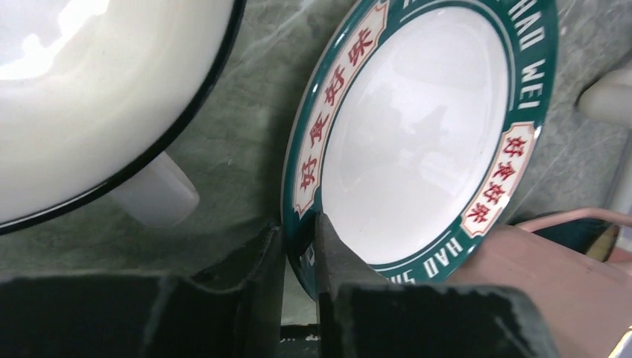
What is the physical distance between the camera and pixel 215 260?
143 millimetres

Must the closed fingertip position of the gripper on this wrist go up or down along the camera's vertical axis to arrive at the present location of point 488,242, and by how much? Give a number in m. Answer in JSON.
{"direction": "down", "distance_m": 0.029}

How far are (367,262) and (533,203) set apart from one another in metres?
0.248

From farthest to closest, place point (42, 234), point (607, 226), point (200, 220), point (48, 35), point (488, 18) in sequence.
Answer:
point (607, 226) → point (488, 18) → point (200, 220) → point (42, 234) → point (48, 35)

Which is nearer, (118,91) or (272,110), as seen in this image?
(118,91)

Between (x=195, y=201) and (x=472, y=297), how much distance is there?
6.7cm

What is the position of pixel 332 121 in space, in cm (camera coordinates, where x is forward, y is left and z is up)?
(12.8, -0.7, 2.3)

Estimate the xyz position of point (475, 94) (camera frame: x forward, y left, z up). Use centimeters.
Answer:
(18.3, -9.1, 5.0)

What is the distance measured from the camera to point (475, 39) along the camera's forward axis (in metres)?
0.162

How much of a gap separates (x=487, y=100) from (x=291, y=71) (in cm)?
12.8

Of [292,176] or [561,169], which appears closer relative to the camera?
[292,176]

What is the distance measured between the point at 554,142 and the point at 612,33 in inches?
3.97

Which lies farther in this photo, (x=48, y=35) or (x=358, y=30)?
(x=358, y=30)

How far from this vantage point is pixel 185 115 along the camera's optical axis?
0.202 ft

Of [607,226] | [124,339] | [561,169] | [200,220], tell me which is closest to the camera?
[124,339]

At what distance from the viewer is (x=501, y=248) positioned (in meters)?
0.232

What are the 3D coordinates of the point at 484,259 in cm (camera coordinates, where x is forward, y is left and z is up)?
(23.5, -12.4, -5.8)

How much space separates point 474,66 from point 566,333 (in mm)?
163

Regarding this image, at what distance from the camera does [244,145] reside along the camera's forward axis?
5.08 inches

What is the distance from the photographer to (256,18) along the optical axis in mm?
112

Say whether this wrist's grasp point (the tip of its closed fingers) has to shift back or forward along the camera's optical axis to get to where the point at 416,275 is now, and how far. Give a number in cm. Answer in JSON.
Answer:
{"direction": "forward", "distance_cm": 6.8}

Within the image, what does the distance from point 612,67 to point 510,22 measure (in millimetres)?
243

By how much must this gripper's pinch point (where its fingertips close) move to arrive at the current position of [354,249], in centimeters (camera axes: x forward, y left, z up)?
(3.3, -2.8, -2.1)

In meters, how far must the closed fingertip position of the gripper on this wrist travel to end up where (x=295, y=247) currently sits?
0.025

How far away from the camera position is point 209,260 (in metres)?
0.141

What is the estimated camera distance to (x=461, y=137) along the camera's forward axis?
0.195 meters

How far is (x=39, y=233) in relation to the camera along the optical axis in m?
0.102
